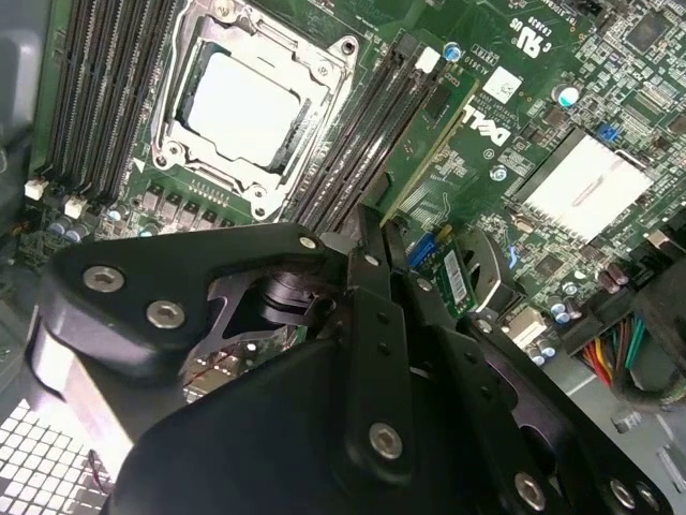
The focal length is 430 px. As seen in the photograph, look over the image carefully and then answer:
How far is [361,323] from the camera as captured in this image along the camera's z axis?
8.8 cm

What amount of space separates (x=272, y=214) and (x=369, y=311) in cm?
13.9

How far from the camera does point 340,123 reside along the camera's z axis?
20.0cm

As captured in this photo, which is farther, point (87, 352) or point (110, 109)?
point (110, 109)

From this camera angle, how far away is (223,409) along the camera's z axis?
0.064 meters

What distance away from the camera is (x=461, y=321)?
0.390 feet

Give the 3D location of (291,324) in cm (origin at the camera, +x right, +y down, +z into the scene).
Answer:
(-1.3, 1.8, 11.0)

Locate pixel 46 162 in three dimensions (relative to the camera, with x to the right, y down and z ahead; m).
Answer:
(-0.151, -0.047, 0.215)

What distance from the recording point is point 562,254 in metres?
0.234

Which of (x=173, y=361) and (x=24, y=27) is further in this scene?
(x=24, y=27)

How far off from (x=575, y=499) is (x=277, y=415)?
61 millimetres

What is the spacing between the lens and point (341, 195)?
0.725 feet

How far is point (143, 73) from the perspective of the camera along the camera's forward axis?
0.629 feet

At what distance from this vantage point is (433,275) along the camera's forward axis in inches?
8.20

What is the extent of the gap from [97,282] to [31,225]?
22.4cm

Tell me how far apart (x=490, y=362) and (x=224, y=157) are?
157 millimetres

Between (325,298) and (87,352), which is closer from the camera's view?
(87,352)
